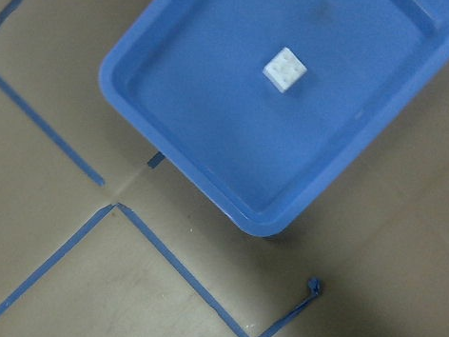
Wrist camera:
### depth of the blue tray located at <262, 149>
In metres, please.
Close to 0.473 m.

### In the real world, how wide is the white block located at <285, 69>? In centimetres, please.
3.6 cm or so.

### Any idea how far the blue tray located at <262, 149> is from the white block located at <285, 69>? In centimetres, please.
~8.6 cm

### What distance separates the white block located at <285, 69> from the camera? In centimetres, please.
The camera is 45.6 cm from the white block located at <285, 69>.

